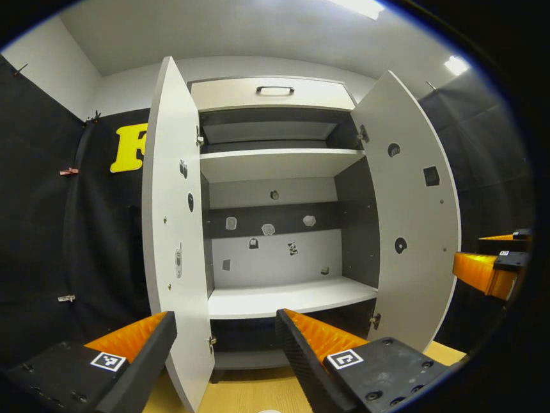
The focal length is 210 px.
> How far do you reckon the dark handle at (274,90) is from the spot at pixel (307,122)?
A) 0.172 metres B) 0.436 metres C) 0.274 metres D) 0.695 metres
A
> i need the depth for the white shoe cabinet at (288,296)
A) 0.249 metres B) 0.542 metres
B
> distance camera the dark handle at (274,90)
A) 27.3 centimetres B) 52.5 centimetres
B
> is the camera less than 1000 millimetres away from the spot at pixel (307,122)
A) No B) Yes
B
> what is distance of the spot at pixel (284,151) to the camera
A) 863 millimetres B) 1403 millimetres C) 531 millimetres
C
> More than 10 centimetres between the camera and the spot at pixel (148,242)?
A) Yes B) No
A
